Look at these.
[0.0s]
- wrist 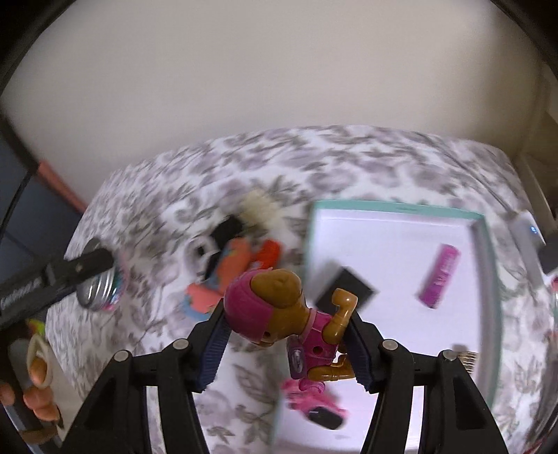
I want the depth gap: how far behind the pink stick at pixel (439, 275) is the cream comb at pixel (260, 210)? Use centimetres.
7.0 cm
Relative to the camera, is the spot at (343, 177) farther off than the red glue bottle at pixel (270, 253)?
Yep
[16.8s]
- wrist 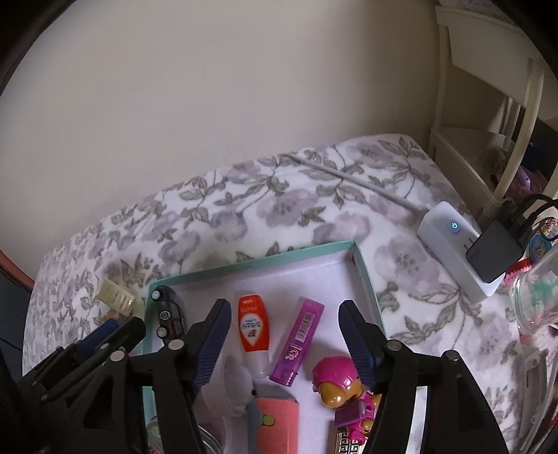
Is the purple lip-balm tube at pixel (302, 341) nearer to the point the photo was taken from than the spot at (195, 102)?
Yep
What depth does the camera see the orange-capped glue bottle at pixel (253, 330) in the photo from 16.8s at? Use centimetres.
17.3 cm
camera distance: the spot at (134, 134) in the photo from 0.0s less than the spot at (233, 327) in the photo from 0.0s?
Nope
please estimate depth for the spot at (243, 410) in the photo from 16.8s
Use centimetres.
13.9 cm
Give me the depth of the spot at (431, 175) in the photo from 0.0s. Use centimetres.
26.0 cm
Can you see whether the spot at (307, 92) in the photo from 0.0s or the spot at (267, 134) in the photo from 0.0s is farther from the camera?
The spot at (267, 134) in the photo from 0.0s
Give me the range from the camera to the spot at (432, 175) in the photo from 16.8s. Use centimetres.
25.4 cm
